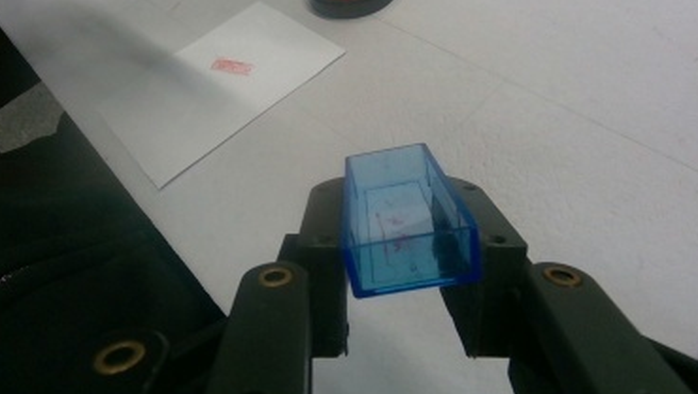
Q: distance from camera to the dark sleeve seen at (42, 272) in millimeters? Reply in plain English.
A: The depth at the dark sleeve seen at (42, 272) is 206 mm.
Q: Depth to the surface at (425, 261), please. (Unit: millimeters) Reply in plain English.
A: The surface at (425, 261) has a depth from the camera of 75 mm.
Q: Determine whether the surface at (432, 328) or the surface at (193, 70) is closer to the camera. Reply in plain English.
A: Of the surface at (193, 70) and the surface at (432, 328), the one nearer the lens is the surface at (432, 328).
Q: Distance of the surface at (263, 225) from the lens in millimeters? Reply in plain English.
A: The distance from the camera to the surface at (263, 225) comes out to 214 mm.
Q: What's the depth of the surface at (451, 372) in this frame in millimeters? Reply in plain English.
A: The surface at (451, 372) sits 164 mm from the camera.
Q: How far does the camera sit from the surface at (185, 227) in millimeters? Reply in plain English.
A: In this image, the depth of the surface at (185, 227) is roughly 222 mm.
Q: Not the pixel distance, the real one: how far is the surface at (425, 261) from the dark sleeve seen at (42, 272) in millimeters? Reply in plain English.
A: The surface at (425, 261) and the dark sleeve seen at (42, 272) are 214 mm apart.
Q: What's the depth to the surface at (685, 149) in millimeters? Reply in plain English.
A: The surface at (685, 149) is at a depth of 196 mm.
